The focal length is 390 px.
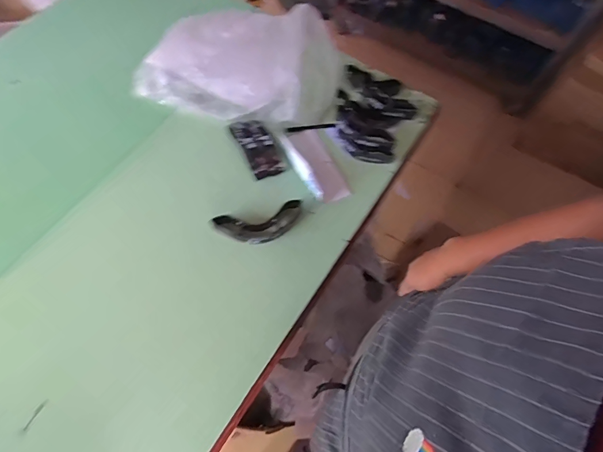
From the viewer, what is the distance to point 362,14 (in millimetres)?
2009

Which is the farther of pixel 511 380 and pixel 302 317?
pixel 302 317

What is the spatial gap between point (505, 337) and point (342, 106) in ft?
2.468

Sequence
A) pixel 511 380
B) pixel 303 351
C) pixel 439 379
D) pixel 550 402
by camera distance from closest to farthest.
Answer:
pixel 550 402 < pixel 511 380 < pixel 439 379 < pixel 303 351

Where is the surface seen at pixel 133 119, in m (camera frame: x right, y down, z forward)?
(-0.394, -0.250, 0.925)

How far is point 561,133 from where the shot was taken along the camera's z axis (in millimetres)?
1592

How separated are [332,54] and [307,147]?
0.911ft

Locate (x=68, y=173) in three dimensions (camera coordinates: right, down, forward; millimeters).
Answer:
(-521, -117, 883)

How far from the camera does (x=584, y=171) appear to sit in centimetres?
168.3

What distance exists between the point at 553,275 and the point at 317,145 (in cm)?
72.3

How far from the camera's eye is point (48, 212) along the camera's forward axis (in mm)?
865

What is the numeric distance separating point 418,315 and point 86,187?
0.816 metres

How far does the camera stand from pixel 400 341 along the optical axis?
339mm

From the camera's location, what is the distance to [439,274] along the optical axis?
1.876 ft

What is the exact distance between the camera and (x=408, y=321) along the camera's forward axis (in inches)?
14.07

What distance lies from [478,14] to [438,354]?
1.843m

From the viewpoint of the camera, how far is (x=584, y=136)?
1.525 m

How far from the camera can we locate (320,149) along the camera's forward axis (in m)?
0.906

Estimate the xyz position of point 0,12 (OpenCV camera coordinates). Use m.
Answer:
(-1.498, -1.064, 1.978)

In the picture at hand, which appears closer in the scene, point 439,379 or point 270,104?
point 439,379

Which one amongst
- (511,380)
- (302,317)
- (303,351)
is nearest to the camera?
(511,380)

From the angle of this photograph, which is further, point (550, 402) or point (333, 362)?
point (333, 362)

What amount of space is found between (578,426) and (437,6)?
6.430 ft
